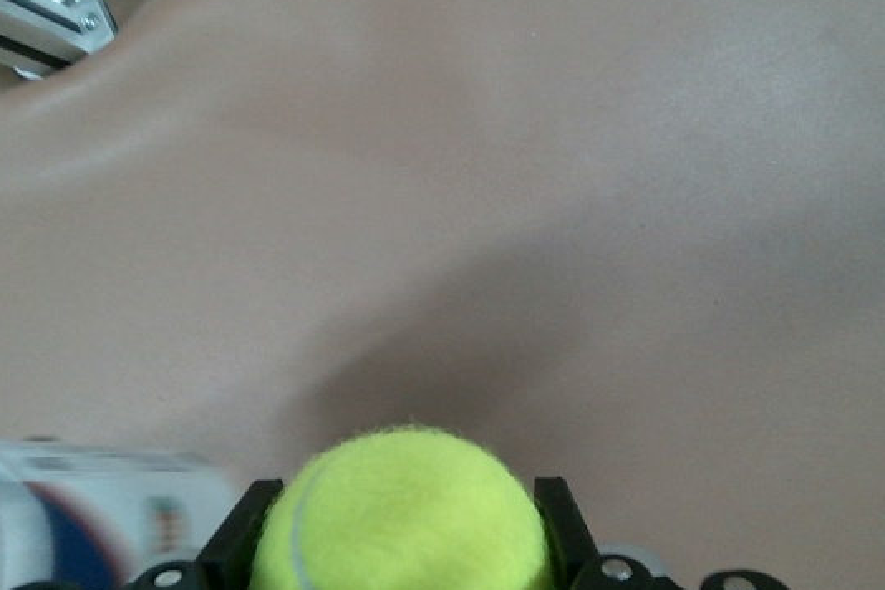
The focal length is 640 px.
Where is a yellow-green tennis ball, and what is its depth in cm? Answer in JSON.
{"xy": [401, 552], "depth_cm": 11.3}
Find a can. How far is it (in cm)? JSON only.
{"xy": [14, 514], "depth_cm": 17.5}
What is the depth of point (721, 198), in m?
0.386
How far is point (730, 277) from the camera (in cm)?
38.5
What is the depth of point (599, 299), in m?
0.398
